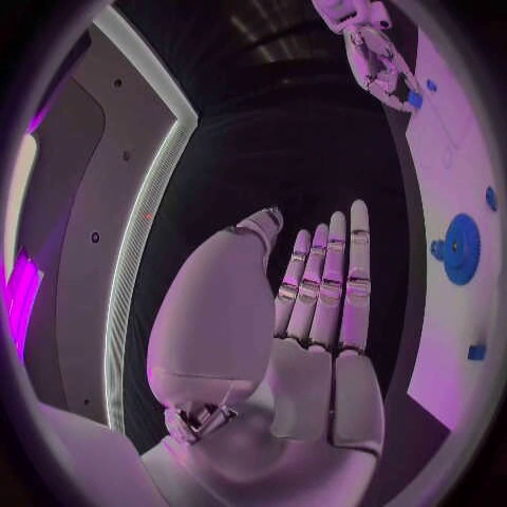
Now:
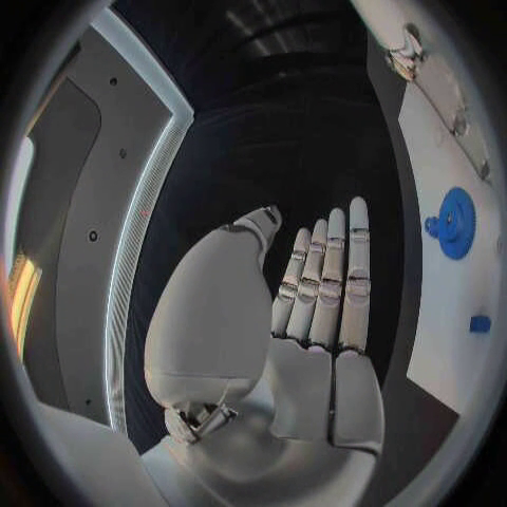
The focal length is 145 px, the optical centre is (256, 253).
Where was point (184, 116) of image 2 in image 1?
[188, 121]
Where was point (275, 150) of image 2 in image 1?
[278, 157]
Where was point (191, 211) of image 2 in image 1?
[194, 216]
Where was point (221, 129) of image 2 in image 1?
[224, 134]
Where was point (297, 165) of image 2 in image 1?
[300, 172]
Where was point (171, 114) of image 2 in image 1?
[175, 118]
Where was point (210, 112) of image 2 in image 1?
[214, 117]
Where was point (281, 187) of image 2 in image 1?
[284, 194]
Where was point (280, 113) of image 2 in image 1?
[283, 120]
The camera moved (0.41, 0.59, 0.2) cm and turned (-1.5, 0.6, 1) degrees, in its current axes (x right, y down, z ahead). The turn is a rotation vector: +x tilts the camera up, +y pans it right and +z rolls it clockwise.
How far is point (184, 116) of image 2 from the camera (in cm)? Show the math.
Match in image 1: (188, 121)
Lens distortion: too large to triangulate
Depth ≈ 112.4 cm
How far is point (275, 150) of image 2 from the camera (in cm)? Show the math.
Match in image 1: (278, 157)
Lens distortion: too large to triangulate
Depth ≈ 66.4 cm
